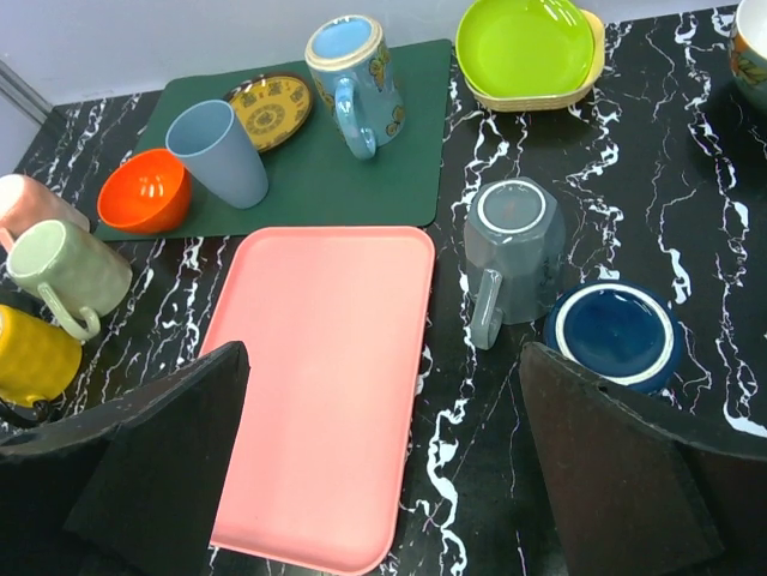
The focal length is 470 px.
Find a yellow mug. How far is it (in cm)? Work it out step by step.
Pixel: (41, 357)
Edge pixels: (41, 319), (41, 402)
Size in the image = 402 − 319 = 83 px
Real size ≈ 8.6 cm
Depth = focal length × real size ÷ size in the image = 470 × 8.6 ÷ 83 = 48.7 cm
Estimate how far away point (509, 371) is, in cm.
38.9
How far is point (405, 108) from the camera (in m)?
0.565
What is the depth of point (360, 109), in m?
0.481
